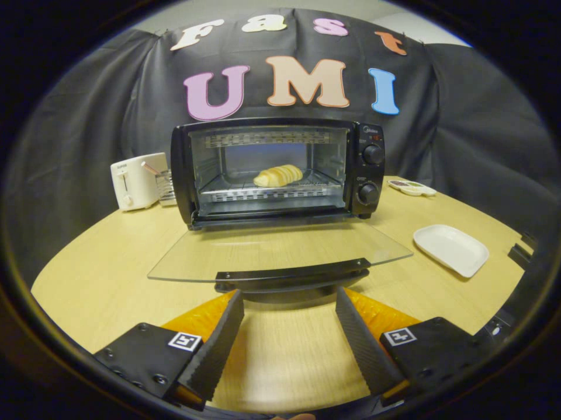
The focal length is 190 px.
Looking at this photo, is the white toaster seen at (137, 181) or the black handle seen at (292, 274) farther from where the picture was taken?
The white toaster

Give the depth of the small patterned dish seen at (411, 187) relative to the camera. Answer in cm. Roughly is fine.
57 centimeters

Quick one: depth of the pale ridged bread roll seen at (277, 175), in cm? Roughly is fine.
33 centimeters

Need depth of the white rectangular plate seen at (450, 249) from the camera. Answer in cm. Roughly is fine.
23 centimeters

